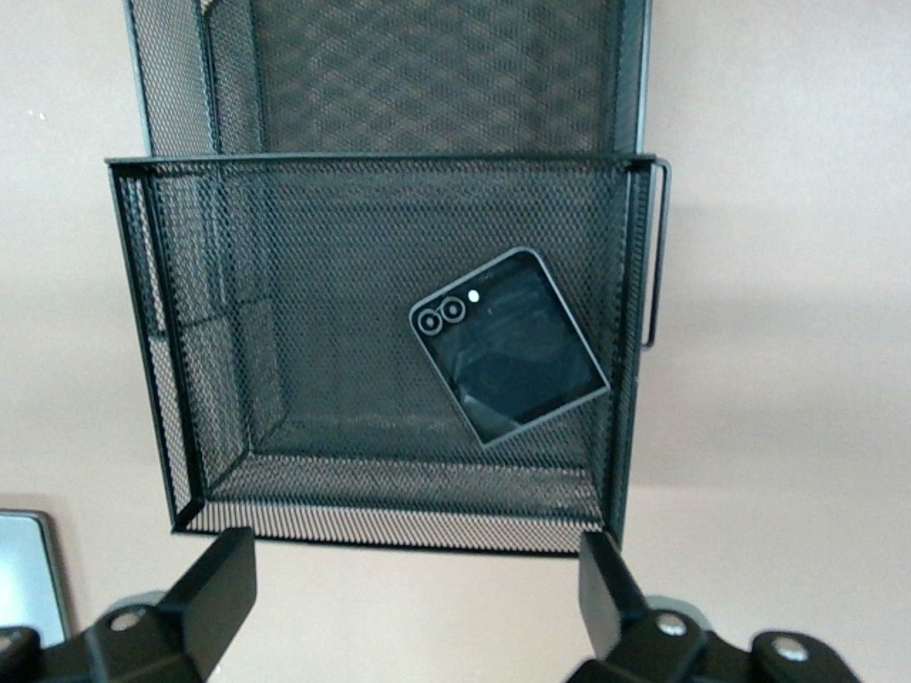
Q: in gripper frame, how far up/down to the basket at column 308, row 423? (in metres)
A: 0.034 down
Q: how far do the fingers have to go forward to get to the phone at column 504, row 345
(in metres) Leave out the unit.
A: 0.112
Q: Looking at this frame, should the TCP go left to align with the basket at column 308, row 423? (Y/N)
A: Y.
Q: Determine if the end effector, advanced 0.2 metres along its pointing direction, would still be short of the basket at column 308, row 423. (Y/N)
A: Y.
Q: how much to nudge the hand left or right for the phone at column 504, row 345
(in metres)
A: 0.034 to the right
